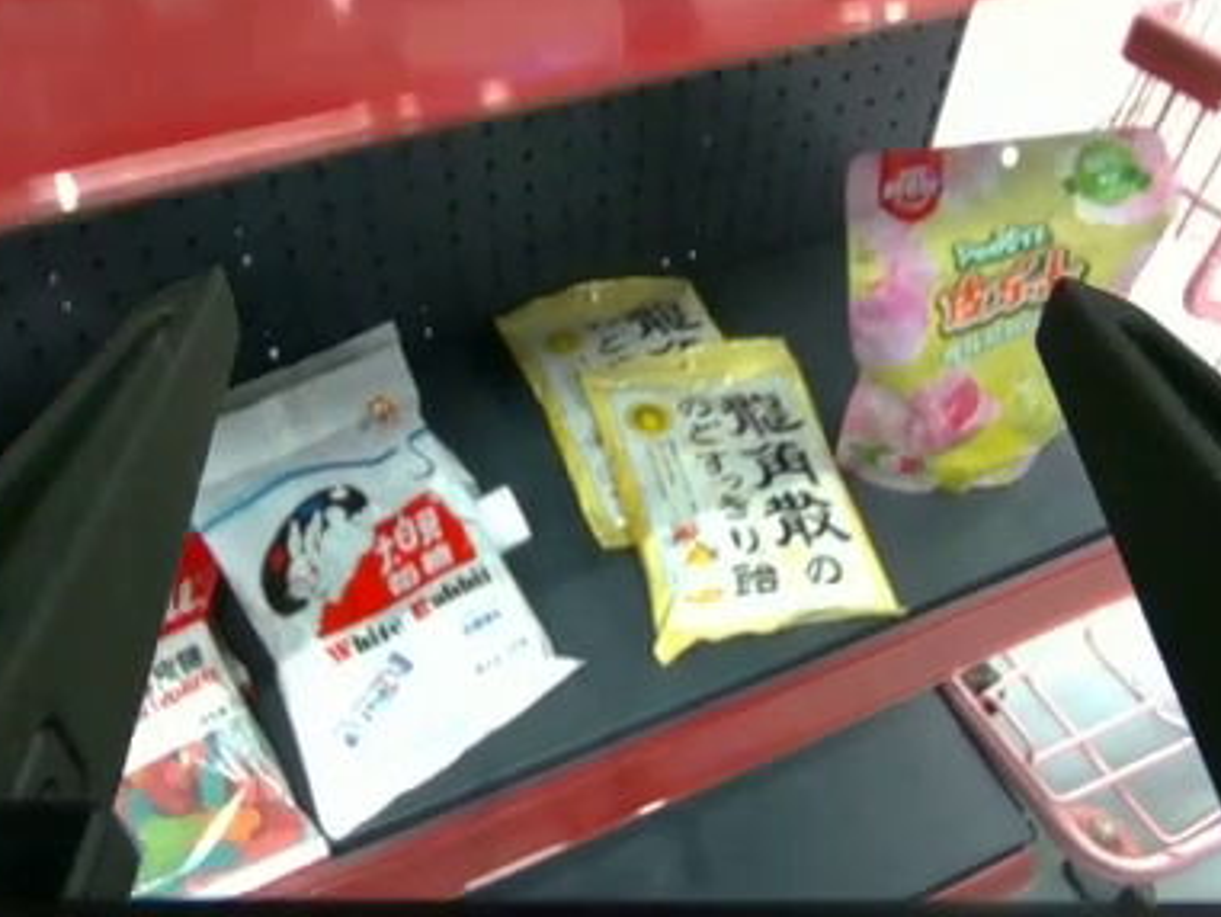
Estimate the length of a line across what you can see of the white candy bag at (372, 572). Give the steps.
True span ≈ 13.4 cm
Opposite edges: (256, 628), (499, 512)
Apparent span = √((499 - 256)² + (628 - 512)²) = 269 px
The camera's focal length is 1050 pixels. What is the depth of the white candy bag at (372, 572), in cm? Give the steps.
Distance = focal length · true span / apparent span = 1050 · 13.4 / 269 = 52.3 cm
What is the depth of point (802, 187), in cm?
72.6
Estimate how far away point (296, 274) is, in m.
0.609
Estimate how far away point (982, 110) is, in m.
0.753
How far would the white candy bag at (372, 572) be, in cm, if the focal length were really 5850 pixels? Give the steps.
Distance = focal length · true span / apparent span = 5850 · 13.4 / 269 = 291.4 cm
